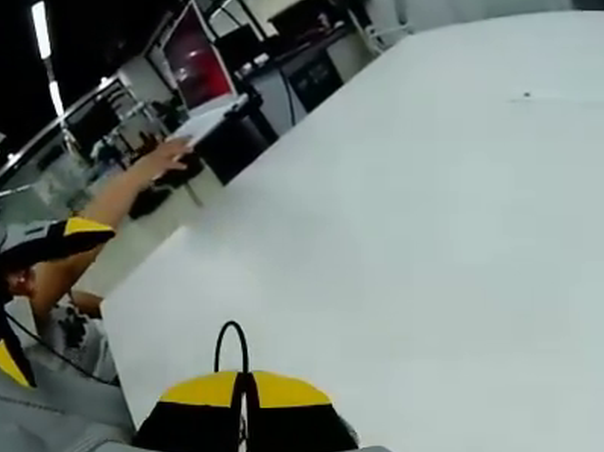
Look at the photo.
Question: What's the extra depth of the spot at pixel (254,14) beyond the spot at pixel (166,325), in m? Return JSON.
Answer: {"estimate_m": 2.92}

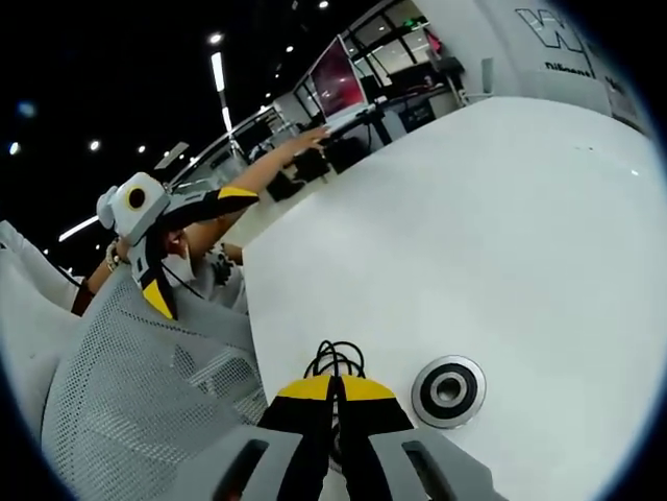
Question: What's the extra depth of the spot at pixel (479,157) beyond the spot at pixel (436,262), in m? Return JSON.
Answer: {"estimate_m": 0.09}

